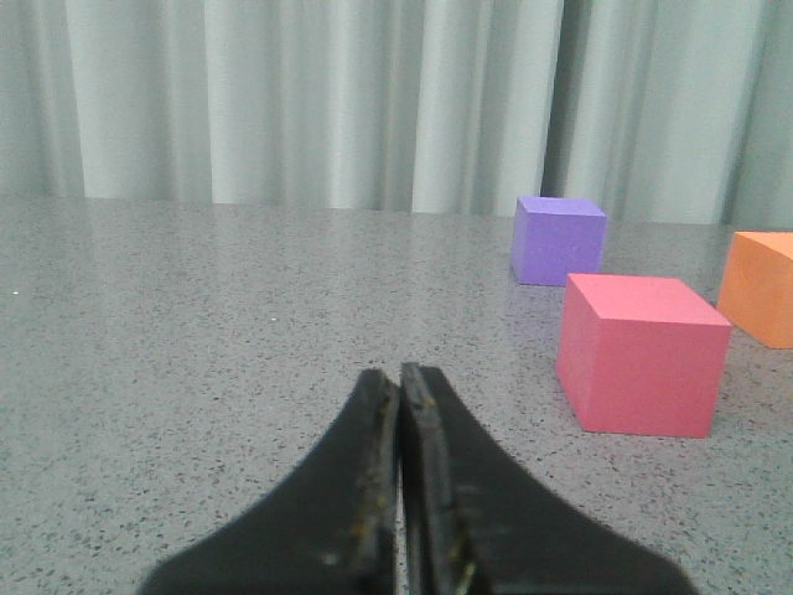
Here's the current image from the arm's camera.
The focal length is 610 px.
To shift a zoomed-in viewing window from the orange cube @ (756, 296) over to the purple cube @ (560, 232), would the window move left or right? Format: JSON Answer: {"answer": "left"}
Which of the red-pink cube @ (642, 343) or the purple cube @ (560, 232) would a ball rolled straight from the camera at constant speed take longer to hit, if aimed at each in turn? Format: JSON Answer: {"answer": "the purple cube"}
Pulled directly away from the camera, would the purple cube @ (560, 232) lead the way ahead of the red-pink cube @ (642, 343)? Format: JSON Answer: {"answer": "yes"}
Would lifting the red-pink cube @ (642, 343) straight up in the picture leave it on the left side of the image? Format: JSON Answer: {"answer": "no"}
If you stood where the camera is, facing the same way, which way, right or left, would you turn your head to look straight at the red-pink cube @ (642, 343)? Format: JSON Answer: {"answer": "right"}
